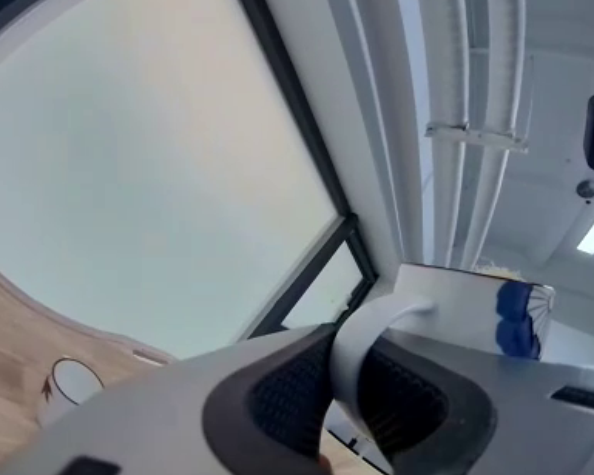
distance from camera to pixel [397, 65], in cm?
70 centimetres
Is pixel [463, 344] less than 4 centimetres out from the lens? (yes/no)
no
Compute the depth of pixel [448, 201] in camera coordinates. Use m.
1.09 metres
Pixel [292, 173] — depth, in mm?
1128 millimetres
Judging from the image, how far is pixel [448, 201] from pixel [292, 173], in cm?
85 centimetres
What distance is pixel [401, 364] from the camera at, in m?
0.07 metres
